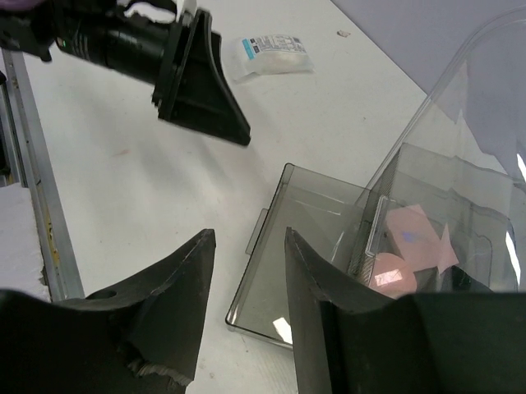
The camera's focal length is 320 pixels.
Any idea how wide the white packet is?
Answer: 7.5 cm
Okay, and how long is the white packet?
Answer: 15.7 cm
